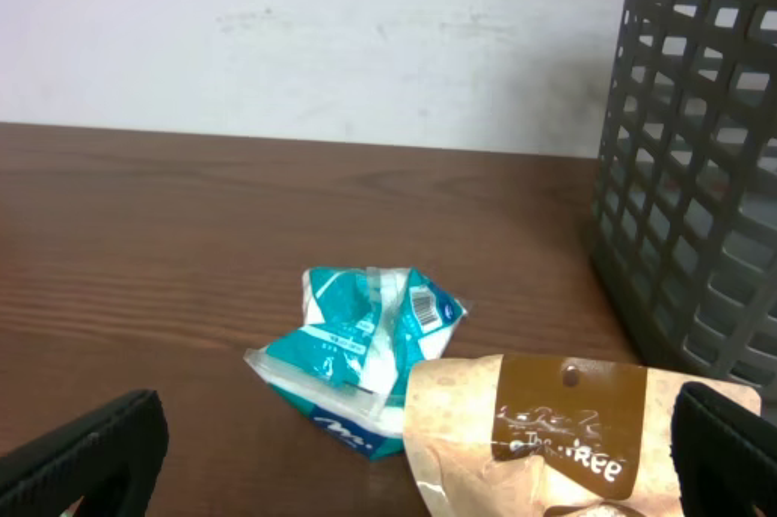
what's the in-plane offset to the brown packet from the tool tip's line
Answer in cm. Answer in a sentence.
Along its own axes, the gripper should go toward the brown packet by 6.7cm to the right and 10.7cm down.

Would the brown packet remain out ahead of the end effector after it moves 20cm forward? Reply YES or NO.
NO.

